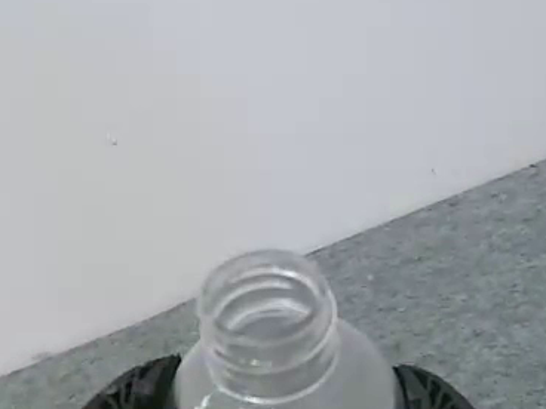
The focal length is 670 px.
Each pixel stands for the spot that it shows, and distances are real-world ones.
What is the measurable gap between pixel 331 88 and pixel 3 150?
0.742ft

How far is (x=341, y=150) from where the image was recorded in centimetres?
51.2

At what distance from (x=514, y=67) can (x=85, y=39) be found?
32.6cm

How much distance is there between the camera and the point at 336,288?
0.471 meters

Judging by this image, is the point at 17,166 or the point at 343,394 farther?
the point at 17,166

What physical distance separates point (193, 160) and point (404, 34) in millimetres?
180

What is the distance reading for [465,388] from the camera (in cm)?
34.4

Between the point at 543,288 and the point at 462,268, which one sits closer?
the point at 543,288

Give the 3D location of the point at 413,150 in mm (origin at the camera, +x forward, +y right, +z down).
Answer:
(531, 112, -43)

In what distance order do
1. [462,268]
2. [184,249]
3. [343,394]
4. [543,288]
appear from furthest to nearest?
[184,249], [462,268], [543,288], [343,394]

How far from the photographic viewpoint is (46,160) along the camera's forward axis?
45.0 centimetres

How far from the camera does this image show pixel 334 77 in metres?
0.491

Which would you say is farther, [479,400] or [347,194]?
[347,194]

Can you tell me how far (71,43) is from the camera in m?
0.432

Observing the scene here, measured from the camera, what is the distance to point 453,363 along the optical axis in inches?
14.34

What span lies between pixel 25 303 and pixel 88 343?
5.3 cm

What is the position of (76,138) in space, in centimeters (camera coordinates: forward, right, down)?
(45.1, -12.9, -4.3)

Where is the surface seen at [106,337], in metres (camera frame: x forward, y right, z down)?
(0.494, -0.122, 0.098)

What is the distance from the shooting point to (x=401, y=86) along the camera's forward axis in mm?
509

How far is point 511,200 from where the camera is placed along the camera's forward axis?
1.714 ft

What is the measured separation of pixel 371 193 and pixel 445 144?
0.240ft

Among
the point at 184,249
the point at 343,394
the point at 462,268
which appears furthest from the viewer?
the point at 184,249

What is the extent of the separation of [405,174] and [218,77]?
0.172 m
